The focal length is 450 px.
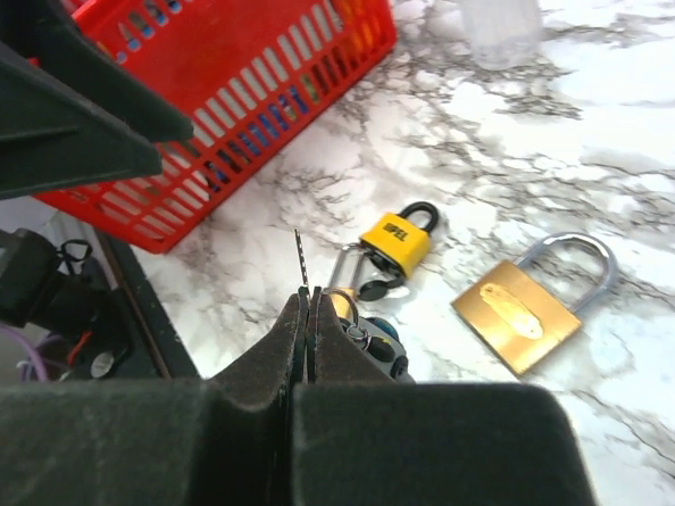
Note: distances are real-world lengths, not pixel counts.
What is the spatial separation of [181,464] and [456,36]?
53.3cm

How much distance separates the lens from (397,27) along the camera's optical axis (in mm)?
542

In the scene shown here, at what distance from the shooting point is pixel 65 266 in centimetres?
57.3

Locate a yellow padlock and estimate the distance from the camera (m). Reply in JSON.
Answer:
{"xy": [396, 243], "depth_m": 0.346}

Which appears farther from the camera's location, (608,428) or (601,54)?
(601,54)

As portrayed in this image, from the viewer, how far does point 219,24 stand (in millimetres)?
390

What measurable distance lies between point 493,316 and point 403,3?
447 millimetres

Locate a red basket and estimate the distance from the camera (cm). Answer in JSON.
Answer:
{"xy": [236, 86], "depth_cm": 43.9}

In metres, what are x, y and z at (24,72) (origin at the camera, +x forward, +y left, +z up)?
(0.168, 0.121, 0.070)

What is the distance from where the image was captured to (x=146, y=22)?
0.357m

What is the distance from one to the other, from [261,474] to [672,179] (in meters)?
0.348

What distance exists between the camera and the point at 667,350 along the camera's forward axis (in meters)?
0.254

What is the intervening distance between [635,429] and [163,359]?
0.388 m

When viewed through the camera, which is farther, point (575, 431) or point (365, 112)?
point (365, 112)

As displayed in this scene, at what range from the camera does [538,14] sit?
39.9 cm

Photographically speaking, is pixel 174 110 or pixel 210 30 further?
pixel 210 30

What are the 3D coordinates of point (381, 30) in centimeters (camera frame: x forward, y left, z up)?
(49.3, -4.9, 24.8)

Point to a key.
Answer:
(301, 262)

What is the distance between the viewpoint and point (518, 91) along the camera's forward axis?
0.401 meters

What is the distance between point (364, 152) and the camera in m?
0.454

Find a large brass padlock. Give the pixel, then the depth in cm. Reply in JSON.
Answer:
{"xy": [521, 309], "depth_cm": 28.8}
